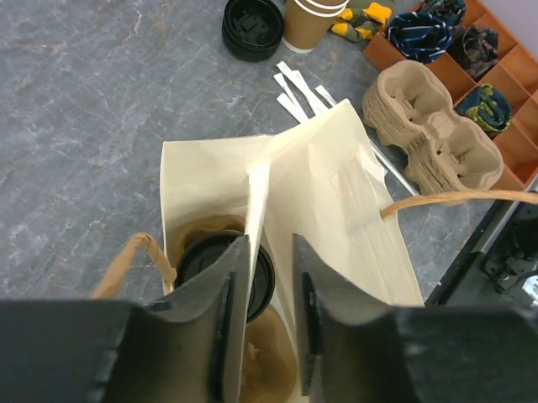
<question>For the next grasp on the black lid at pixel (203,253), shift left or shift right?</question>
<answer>left</answer>
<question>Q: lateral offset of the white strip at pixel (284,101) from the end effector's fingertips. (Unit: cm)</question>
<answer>2 right</answer>
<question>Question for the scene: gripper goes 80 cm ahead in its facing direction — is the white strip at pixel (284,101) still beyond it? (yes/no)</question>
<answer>no</answer>
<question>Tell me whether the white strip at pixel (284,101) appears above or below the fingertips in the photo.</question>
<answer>above</answer>
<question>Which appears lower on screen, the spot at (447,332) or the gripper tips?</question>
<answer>the spot at (447,332)</answer>
